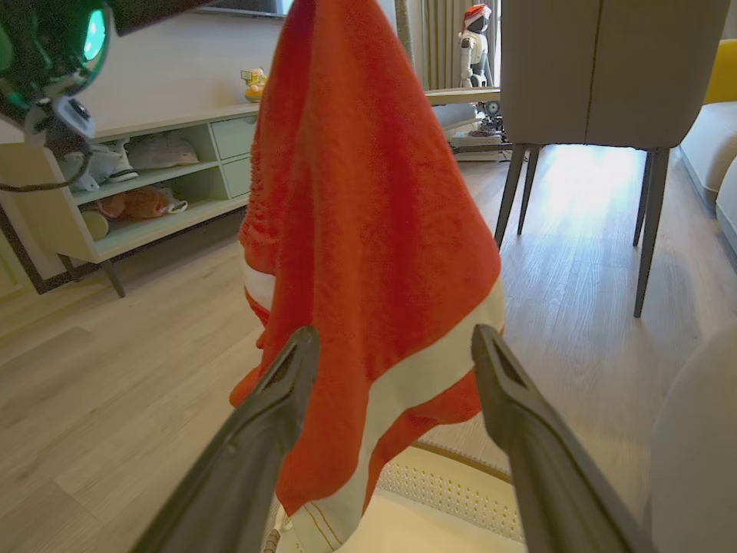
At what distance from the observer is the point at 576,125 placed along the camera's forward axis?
0.772 m

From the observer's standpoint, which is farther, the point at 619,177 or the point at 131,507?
the point at 619,177

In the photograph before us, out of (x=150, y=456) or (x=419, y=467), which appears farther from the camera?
(x=150, y=456)

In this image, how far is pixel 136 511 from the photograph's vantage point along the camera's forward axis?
607 mm

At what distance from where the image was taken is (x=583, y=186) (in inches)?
74.58

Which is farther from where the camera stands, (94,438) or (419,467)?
(94,438)

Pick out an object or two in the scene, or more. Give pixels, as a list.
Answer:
- shorts (370, 192)

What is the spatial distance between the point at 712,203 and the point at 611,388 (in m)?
1.191

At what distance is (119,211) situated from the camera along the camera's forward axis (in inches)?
57.16

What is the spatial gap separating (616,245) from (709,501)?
1.135 meters

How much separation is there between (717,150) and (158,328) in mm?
2024

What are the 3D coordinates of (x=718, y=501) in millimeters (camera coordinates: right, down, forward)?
(302, 195, 296)

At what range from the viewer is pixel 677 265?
1081 millimetres

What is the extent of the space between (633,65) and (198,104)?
1.728 metres

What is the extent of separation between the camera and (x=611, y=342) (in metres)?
0.818

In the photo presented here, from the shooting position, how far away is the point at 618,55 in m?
0.654

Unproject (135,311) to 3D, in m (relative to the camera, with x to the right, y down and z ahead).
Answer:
(-0.719, 0.109, 1.206)

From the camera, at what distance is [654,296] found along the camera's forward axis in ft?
3.111
